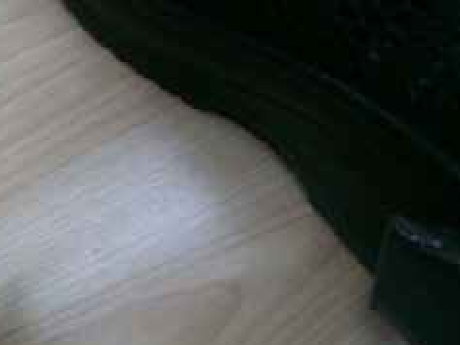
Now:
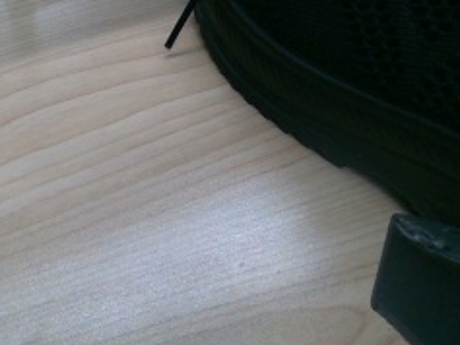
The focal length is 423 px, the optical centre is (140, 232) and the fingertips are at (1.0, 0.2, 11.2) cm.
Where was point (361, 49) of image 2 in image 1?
out of view
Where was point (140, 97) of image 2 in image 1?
out of view
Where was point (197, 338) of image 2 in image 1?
out of view
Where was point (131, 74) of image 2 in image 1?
out of view
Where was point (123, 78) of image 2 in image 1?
out of view
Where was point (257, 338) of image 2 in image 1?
[115, 337]
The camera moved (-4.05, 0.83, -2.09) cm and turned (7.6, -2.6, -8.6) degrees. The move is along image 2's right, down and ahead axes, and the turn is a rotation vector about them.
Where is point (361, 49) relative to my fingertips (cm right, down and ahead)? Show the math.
In image 1: out of view, so can't triangulate
Depth ~ 12.3 cm
Right of the camera = (x - centre x) * depth / focal length = (361 - 140) * 12.3 / 423 = 6.4 cm
Down from the camera = (y - centre y) * depth / focal length = (49 - 232) * 12.3 / 423 = -5.3 cm
From the fingertips = (right, down, depth) - fingertips = (6.4, -5.3, 12.3) - (1.0, 0.2, 11.2) = (5.4, -5.5, 1.1) cm
Would closing now pinch that exact spot? no
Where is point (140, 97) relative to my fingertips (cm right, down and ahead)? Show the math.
In image 1: out of view, so can't triangulate
Depth ~ 16.7 cm
Right of the camera = (x - centre x) * depth / focal length = (140 - 140) * 16.7 / 423 = 0.0 cm
Down from the camera = (y - centre y) * depth / focal length = (97 - 232) * 16.7 / 423 = -5.3 cm
From the fingertips = (right, down, depth) - fingertips = (0.0, -5.3, 16.7) - (1.0, 0.2, 11.2) = (-1.0, -5.5, 5.5) cm
Would closing now pinch that exact spot? no
